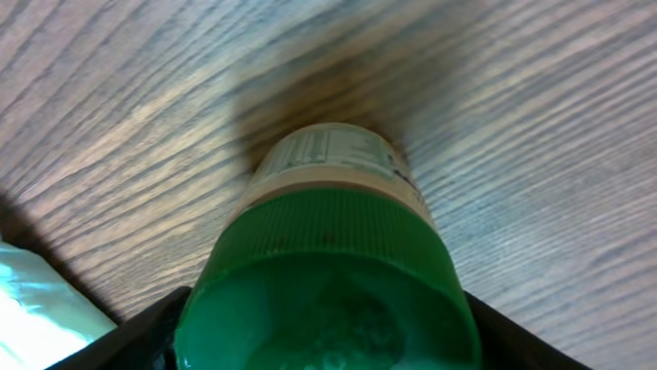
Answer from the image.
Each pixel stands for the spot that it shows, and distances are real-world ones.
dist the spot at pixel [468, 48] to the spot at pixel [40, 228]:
0.210 metres.
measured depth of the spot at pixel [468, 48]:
0.121 metres.
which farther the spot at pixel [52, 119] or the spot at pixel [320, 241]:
The spot at pixel [52, 119].
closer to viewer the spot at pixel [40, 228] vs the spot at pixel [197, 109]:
The spot at pixel [197, 109].
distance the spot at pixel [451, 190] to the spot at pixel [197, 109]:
0.112 metres.
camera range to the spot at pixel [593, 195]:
0.143 metres.
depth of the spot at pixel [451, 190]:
0.145 metres.
